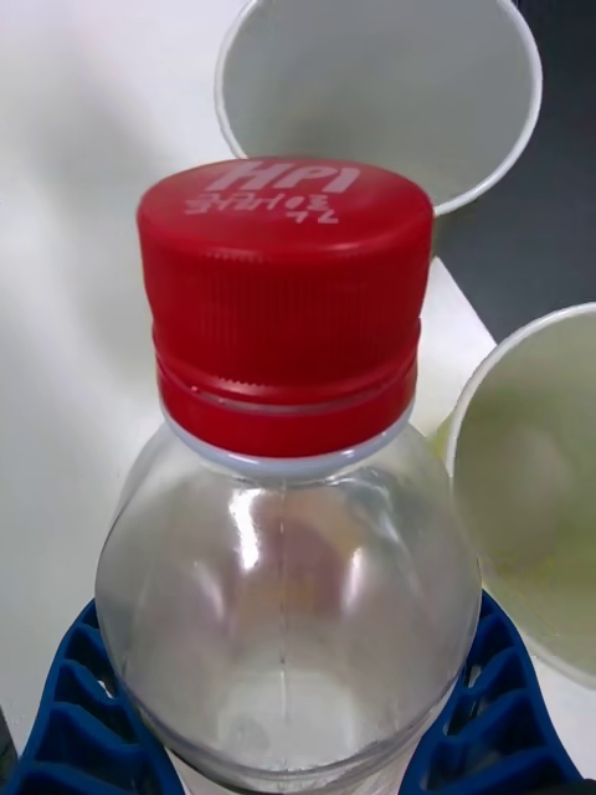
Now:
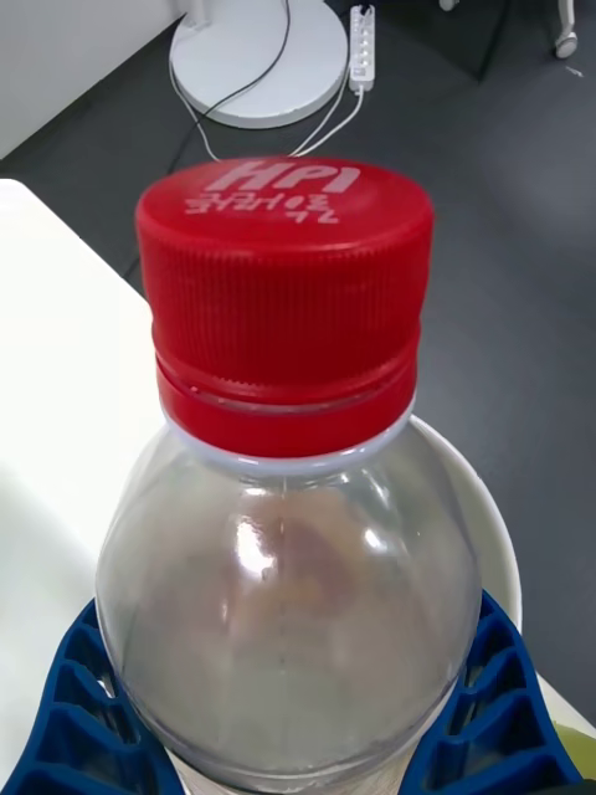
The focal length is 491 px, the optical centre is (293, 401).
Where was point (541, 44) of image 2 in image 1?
out of view
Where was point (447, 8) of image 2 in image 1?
out of view
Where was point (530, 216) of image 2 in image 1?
out of view
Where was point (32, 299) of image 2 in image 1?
[185, 0]
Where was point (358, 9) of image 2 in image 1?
out of view
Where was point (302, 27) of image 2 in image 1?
out of view
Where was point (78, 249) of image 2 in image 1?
out of view
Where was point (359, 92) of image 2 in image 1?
out of view
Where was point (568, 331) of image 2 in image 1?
out of view
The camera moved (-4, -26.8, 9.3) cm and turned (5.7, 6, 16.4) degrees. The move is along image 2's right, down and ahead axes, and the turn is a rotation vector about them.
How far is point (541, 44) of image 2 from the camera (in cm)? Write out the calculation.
In image 1: out of view, so can't triangulate
Estimated depth: about 160.0 cm
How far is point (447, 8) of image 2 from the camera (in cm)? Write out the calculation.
In image 1: out of view, so can't triangulate
Estimated depth: about 166.5 cm
